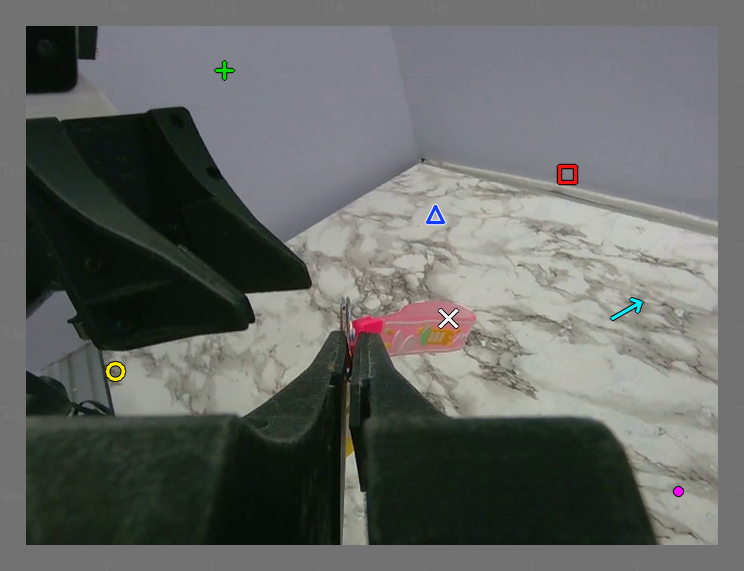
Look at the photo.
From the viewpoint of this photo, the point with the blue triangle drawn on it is 73.6 centimeters away.
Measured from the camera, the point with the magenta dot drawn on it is 32.1 centimeters away.
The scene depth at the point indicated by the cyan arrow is 47.0 centimeters.
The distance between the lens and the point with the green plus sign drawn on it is 68.2 centimeters.
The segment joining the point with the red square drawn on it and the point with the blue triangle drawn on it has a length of 22.3 centimeters.
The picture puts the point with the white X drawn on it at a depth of 19.6 centimeters.
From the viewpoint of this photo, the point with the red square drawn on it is 69.1 centimeters away.
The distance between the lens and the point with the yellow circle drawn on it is 63.9 centimeters.
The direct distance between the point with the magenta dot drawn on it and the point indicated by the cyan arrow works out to 21.4 centimeters.
